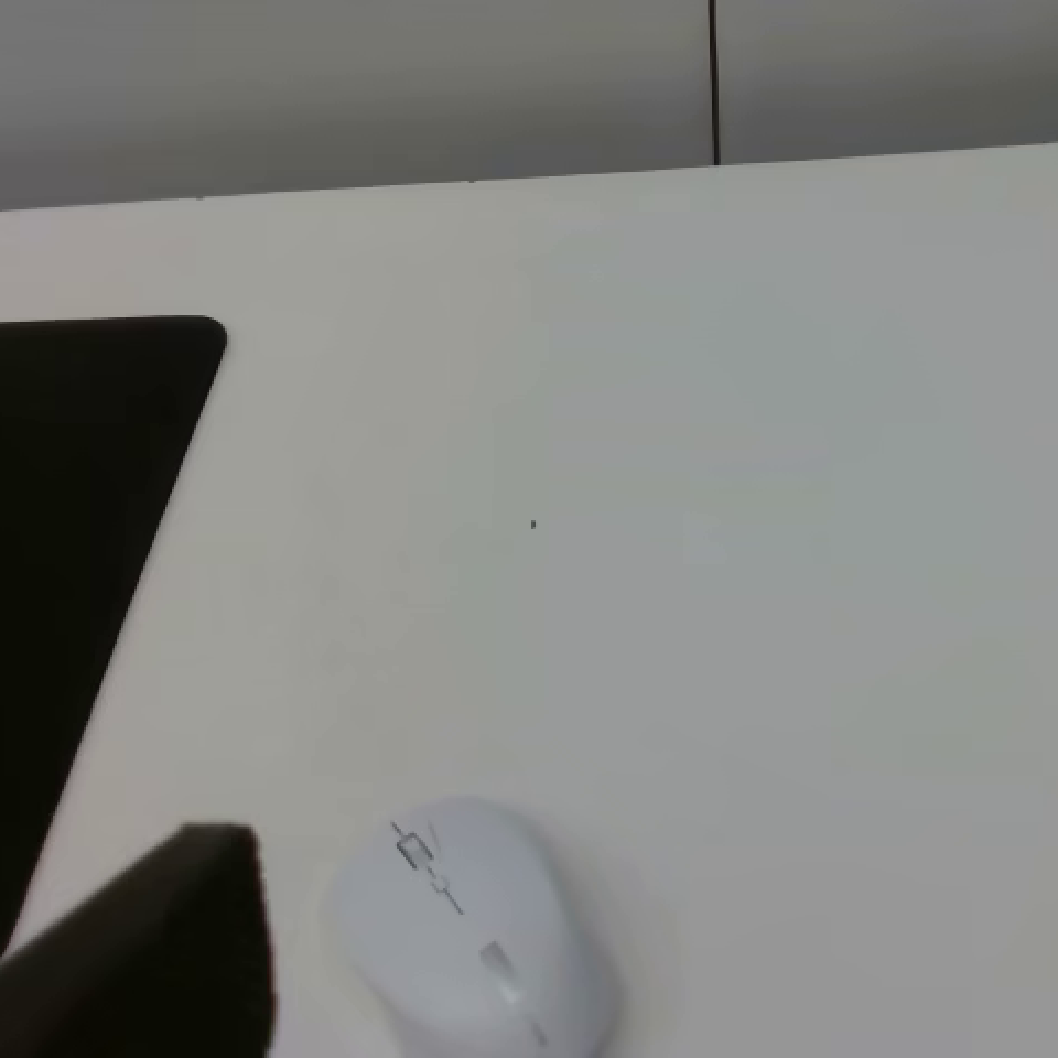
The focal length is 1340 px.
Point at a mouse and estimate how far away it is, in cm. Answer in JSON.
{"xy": [452, 915], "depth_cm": 38.0}
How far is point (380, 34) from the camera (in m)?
0.666
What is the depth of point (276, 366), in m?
0.556
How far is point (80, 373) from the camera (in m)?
0.555
